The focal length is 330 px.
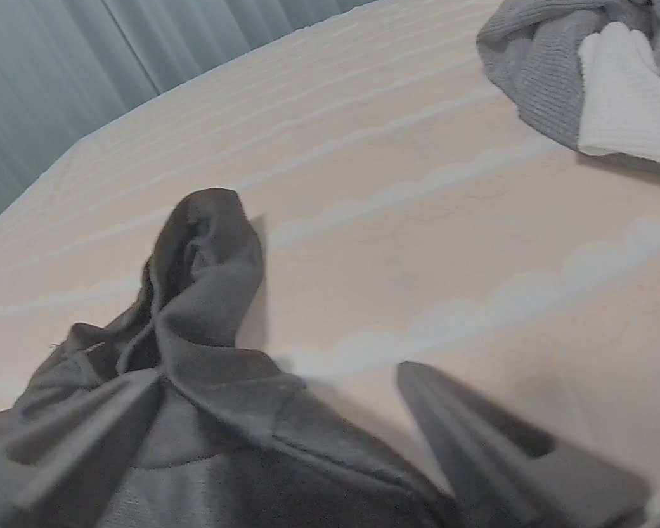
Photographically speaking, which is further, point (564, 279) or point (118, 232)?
point (118, 232)

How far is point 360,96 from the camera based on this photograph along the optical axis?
270mm

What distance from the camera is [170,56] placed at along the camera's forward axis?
993 millimetres

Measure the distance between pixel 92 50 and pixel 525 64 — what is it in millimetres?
1498

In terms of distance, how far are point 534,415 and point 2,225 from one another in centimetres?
91.1

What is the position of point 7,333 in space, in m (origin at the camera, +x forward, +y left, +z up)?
(0.192, 0.258, -0.071)

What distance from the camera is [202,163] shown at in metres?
0.288

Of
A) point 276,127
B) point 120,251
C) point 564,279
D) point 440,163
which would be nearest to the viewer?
point 564,279

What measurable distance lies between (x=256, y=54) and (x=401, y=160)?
2.355ft

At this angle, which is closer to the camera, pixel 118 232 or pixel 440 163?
pixel 440 163

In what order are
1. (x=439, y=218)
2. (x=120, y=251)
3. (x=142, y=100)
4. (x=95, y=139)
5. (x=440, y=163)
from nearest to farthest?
(x=439, y=218) → (x=440, y=163) → (x=120, y=251) → (x=95, y=139) → (x=142, y=100)

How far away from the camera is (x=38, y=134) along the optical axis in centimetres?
114.0

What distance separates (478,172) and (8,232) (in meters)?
0.736

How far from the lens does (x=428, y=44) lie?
0.313 metres

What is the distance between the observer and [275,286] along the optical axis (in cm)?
14.7

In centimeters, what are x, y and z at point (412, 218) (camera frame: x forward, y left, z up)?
(15.0, -3.8, 2.0)

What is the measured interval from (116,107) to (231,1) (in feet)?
2.230

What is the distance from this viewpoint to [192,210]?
0.469ft

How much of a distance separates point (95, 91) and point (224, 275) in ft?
4.921

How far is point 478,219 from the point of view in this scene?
0.450 ft

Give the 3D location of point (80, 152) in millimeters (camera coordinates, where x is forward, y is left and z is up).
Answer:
(733, 714, 301)

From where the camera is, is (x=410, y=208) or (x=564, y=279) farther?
(x=410, y=208)

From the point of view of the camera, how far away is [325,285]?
0.463ft
